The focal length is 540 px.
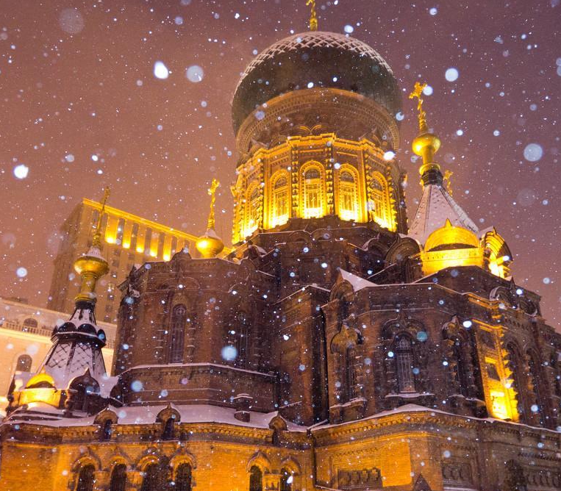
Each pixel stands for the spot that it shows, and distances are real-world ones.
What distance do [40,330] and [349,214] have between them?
30587 mm

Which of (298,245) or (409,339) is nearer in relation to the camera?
(409,339)

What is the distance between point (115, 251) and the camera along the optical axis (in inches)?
3070

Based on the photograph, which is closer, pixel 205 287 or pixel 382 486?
pixel 382 486

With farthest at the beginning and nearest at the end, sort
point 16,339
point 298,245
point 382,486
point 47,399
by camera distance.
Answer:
point 16,339
point 298,245
point 47,399
point 382,486

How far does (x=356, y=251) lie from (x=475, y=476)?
13.1m

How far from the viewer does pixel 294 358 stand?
81.2 ft

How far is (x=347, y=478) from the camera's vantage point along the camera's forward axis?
19.8 m

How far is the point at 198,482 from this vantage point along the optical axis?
1954cm

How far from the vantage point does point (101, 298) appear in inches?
2759

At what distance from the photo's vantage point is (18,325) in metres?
45.8

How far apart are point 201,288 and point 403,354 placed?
1016 cm

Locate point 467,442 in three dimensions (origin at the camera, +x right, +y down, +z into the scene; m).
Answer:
(6.99, 7.35, 18.86)

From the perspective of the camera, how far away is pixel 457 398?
19.6m

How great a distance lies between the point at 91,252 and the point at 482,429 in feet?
68.9

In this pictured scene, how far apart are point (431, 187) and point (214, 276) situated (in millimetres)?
12728

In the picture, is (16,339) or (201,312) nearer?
(201,312)

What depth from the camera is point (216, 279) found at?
2585cm

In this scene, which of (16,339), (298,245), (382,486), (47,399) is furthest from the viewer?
(16,339)

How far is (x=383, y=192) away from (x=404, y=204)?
2.20 m

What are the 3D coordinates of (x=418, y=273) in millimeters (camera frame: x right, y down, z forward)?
(6600, 1340, 25035)

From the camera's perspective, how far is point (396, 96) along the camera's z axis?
34710 mm

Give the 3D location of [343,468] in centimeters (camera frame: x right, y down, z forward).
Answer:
(247, 874, 2018)
